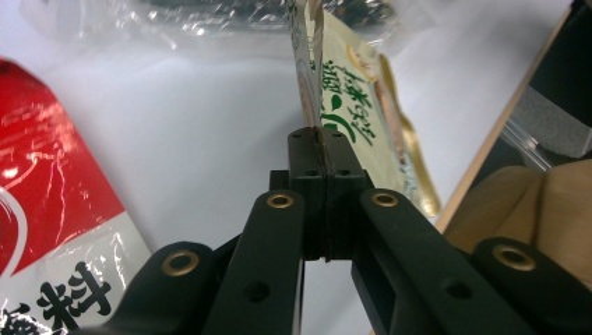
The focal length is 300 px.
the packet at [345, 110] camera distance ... 16 centimetres
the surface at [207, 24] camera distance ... 20 centimetres
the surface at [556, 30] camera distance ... 34 centimetres
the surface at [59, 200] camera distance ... 14 centimetres
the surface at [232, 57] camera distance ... 21 centimetres
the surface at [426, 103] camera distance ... 24 centimetres
